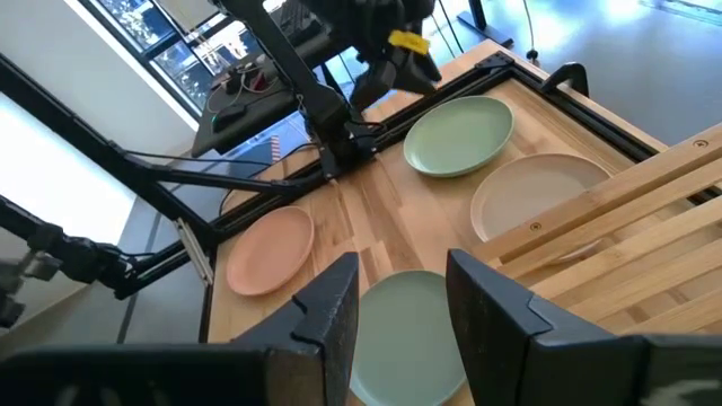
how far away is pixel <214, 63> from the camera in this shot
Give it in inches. 121.6 inches.
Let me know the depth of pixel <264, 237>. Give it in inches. 30.0 inches.
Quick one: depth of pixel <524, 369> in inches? 2.4 inches.
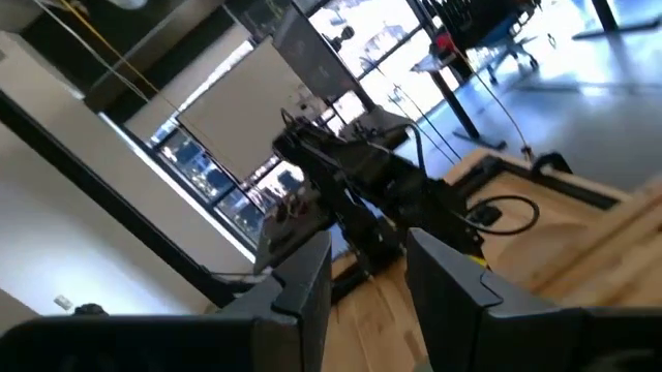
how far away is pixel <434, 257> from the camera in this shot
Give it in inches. 3.2 inches.
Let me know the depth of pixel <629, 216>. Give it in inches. 13.2 inches.
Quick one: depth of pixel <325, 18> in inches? 133.5 inches.
